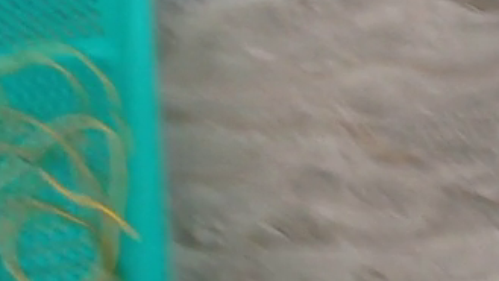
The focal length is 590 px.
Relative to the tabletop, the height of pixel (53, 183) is 0 millimeters.
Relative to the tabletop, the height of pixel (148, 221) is 104 millimeters.
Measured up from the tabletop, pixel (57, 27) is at 19 millimeters.
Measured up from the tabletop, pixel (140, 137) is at 103 millimeters.
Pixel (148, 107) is 103 millimeters above the tabletop.
